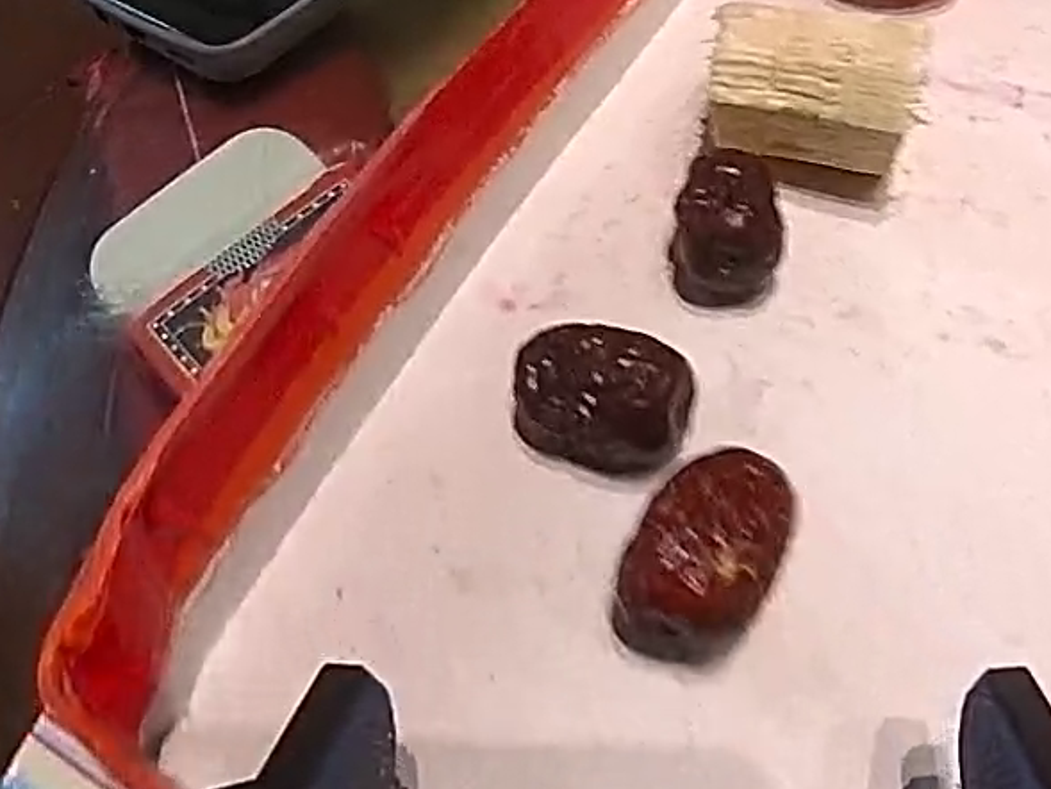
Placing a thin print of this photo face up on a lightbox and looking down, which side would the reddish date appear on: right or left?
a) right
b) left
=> a
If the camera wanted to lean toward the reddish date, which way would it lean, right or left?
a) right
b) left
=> a
